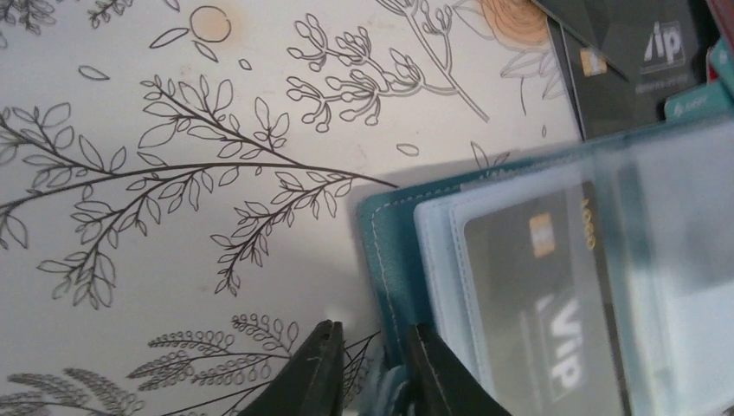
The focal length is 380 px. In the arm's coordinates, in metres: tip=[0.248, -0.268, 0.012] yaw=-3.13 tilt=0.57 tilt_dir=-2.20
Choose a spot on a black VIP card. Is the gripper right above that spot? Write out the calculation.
Black VIP card: pixel (533, 243)
Where the gripper would land: (367, 334)
Offset right in the picture ~ 0.043 m
Offset up in the picture ~ 0.024 m
Picture right, in the arm's axes = (cos(yaw), sin(yaw)) = (cos(-3.13), sin(-3.13)) = (-1.000, -0.012)
Picture up, in the arm's axes = (-sin(yaw), cos(yaw)) = (0.012, -1.000)
Move = offset right * picture right + offset up * picture up = 0.043 * (-1.000, -0.012) + 0.024 * (0.012, -1.000) = (-0.043, -0.025) m
Target = tip + move = (0.248, -0.268) + (-0.043, -0.025) = (0.205, -0.293) m
Length of the move = sqrt((-0.043)**2 + (-0.025)**2) = 0.050 m
Lined up (within 0.02 m)? 0.050 >= 0.02, so no
